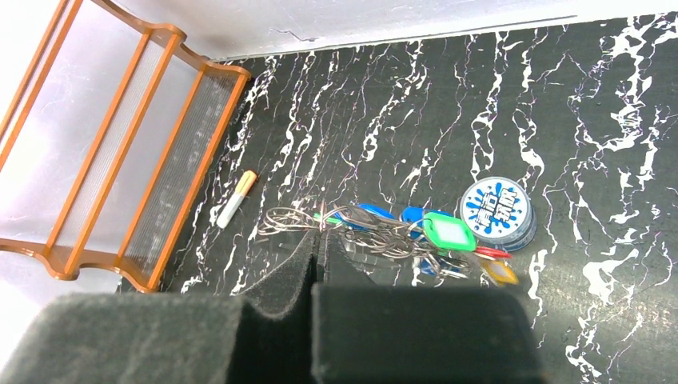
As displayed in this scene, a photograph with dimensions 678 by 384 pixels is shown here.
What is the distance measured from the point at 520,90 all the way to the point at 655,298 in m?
0.256

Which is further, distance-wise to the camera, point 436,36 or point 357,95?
point 357,95

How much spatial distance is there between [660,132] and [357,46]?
0.431 m

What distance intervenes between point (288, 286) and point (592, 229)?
0.372 metres

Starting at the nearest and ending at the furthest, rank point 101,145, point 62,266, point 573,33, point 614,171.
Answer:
point 614,171
point 573,33
point 62,266
point 101,145

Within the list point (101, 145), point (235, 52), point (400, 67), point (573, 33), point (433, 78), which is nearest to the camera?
point (573, 33)

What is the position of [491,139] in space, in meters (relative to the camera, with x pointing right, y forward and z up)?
(0.186, 0.425, 0.069)

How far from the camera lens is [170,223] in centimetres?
74.4

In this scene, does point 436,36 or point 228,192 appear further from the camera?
point 228,192

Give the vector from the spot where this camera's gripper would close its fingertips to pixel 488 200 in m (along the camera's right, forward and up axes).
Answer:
(0.154, 0.189, 0.013)

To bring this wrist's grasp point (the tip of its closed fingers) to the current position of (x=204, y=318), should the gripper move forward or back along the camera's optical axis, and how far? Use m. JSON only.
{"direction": "back", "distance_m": 0.117}

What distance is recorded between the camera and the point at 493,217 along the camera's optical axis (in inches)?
13.04

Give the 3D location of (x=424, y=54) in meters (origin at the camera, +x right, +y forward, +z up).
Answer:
(0.126, 0.514, 0.209)

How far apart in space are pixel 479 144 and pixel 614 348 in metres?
0.247

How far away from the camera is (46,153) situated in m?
0.652

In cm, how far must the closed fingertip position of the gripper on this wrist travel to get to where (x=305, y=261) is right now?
4.6

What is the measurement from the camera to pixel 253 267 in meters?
0.581

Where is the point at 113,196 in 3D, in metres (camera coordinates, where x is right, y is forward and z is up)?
(-0.501, 0.764, -0.002)

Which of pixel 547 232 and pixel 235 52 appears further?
pixel 235 52

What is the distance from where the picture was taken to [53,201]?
0.671 metres

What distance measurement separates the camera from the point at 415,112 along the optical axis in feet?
1.624

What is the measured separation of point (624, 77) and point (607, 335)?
267mm

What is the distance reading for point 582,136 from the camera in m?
0.372

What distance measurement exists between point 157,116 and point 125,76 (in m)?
0.118

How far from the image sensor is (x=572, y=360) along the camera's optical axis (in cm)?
32.3

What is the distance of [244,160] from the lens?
672mm

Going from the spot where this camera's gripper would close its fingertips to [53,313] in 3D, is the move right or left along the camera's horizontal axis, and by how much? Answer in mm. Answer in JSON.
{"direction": "left", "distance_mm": 19}
